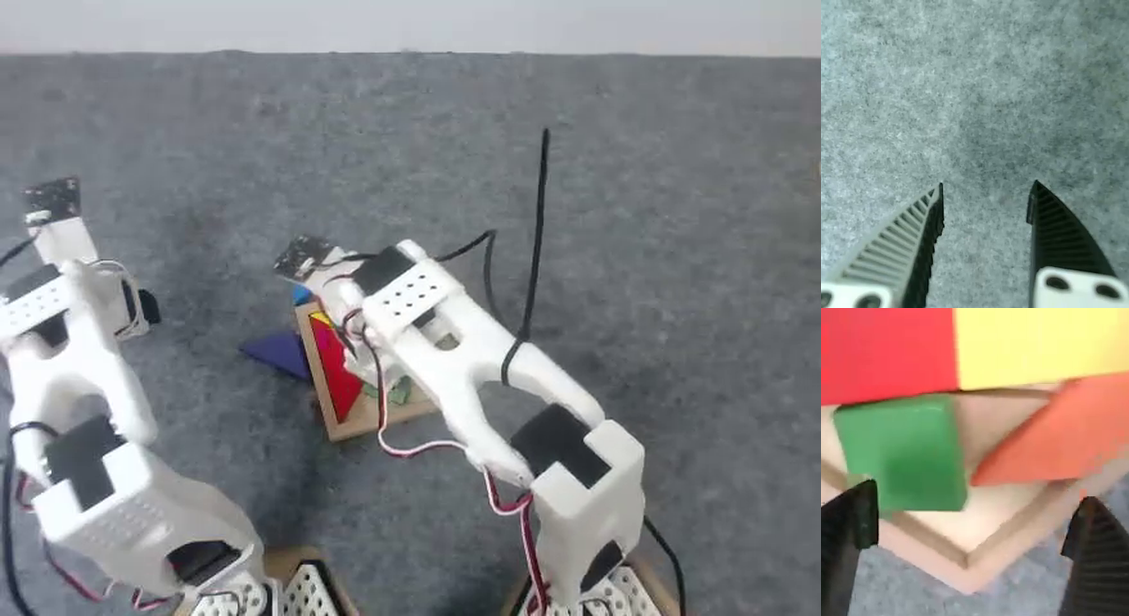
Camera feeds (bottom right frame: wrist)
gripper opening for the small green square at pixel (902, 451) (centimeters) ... 3.8
